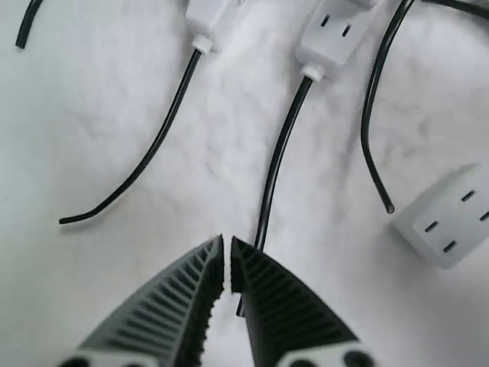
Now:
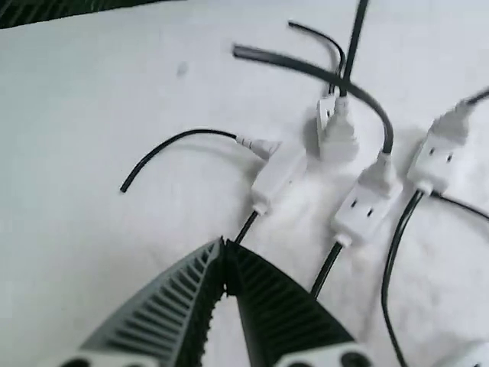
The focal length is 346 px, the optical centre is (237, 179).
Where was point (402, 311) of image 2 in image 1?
[384, 147]
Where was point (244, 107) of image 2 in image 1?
out of view
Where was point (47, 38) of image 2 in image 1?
out of view
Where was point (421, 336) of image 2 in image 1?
[405, 172]
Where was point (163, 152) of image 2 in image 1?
out of view
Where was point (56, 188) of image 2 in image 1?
out of view
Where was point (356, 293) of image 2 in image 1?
[330, 134]
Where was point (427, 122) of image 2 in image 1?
out of view
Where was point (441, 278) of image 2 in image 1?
[431, 102]
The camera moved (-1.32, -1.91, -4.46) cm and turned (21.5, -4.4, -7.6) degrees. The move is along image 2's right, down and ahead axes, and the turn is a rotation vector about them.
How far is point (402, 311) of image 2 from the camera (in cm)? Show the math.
Match in image 1: (384, 147)
Lens distortion: small
Corrected for the turn = (384, 147) rotated by (-21.5, 4.4, 7.6) degrees = (419, 305)
Shift in x = 419 − 402 = 17 px
Pixels from centre = 419 − 237 = 182 px
Depth = (focal length × move right − pixels from centre × move ahead) ÷ shift = (346 × (-1.32) − 182 × (-4.46)) ÷ 17 = (-456.72 − (-811.72)) ÷ 17 = 355 ÷ 17 = 20.9 cm
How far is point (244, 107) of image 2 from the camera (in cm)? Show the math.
Match in image 1: out of view, so can't triangulate
Depth ≈ 28.3 cm
